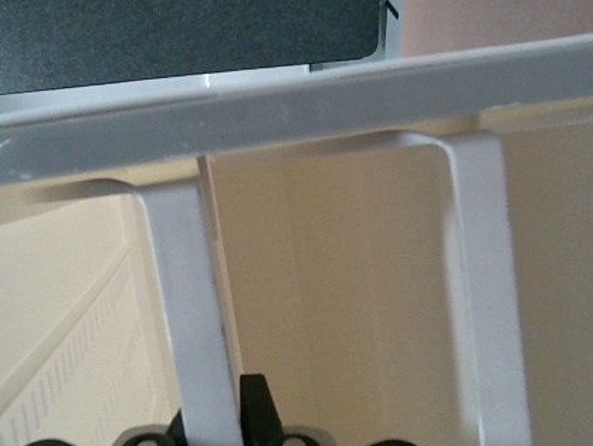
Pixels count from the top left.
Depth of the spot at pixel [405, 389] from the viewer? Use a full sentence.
The depth of the spot at pixel [405, 389] is 21.6 cm.
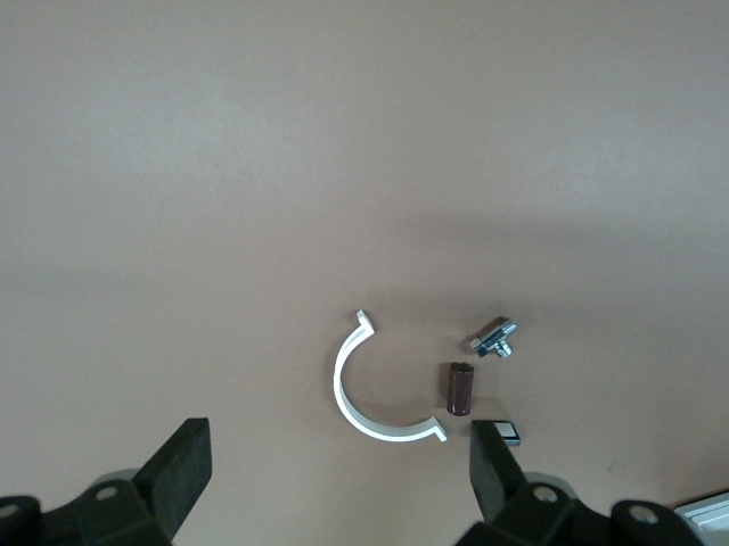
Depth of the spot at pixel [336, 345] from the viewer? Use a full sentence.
The depth of the spot at pixel [336, 345] is 55.1 cm.
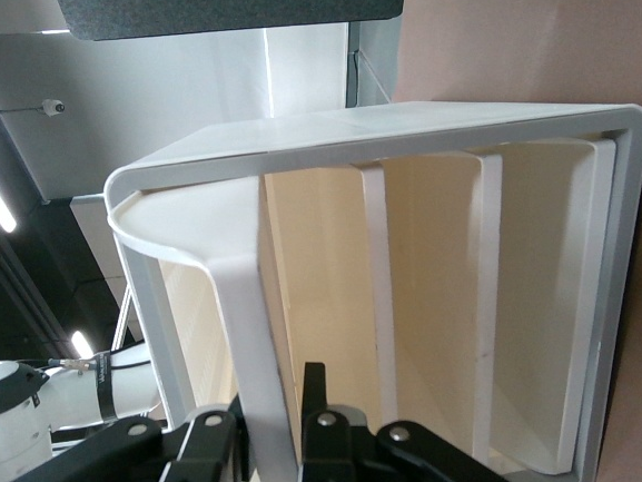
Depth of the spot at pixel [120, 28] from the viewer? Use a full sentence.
The depth of the spot at pixel [120, 28] is 233.7 cm.
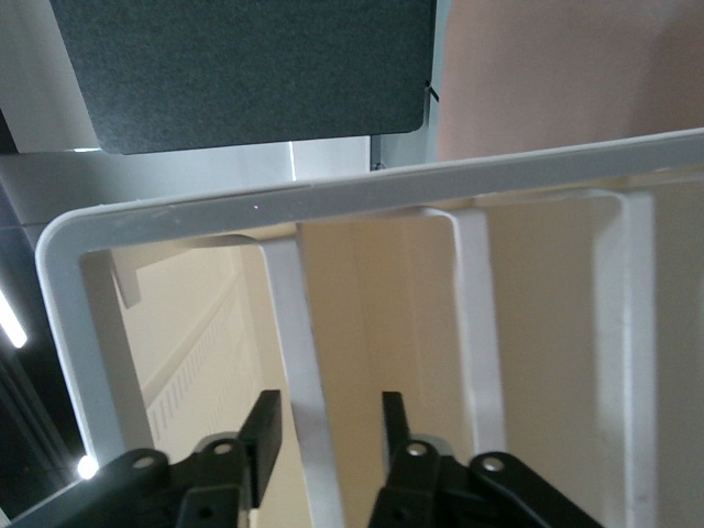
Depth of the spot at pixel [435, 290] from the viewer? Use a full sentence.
The depth of the spot at pixel [435, 290] is 20.4 cm.
